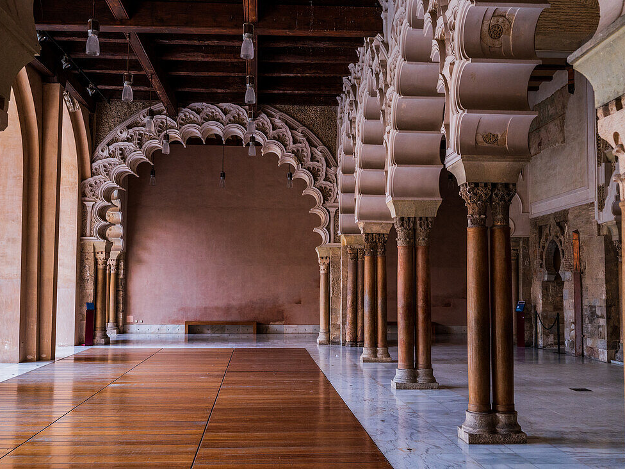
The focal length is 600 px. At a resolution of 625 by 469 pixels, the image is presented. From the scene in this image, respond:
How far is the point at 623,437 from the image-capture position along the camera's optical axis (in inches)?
193

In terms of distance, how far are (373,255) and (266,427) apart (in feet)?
16.1

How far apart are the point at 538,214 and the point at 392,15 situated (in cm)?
704

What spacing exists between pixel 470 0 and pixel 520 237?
983 cm

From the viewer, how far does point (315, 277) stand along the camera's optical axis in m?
16.9

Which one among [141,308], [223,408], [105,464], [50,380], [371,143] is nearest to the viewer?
[105,464]

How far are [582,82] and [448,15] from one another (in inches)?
276

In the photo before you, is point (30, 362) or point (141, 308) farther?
point (141, 308)

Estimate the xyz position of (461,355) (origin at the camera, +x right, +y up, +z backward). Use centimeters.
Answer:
(278, -225, -1133)

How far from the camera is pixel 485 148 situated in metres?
4.99

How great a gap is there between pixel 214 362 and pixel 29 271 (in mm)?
3433

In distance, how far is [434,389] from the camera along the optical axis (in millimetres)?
7158

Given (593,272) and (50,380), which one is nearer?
(50,380)

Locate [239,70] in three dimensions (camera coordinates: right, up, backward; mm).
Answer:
(-1337, 3019, -11088)

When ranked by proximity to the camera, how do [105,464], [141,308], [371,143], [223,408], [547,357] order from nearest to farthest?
1. [105,464]
2. [223,408]
3. [371,143]
4. [547,357]
5. [141,308]

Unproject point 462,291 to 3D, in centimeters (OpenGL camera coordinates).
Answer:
(421, -161, -1703)

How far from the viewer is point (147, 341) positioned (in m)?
14.0

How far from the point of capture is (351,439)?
4.80m

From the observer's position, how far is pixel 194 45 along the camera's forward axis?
10007mm

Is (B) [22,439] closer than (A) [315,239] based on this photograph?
Yes

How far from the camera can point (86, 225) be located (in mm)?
12476

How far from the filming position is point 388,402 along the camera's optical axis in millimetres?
6288

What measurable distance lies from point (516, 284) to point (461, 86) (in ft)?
31.9
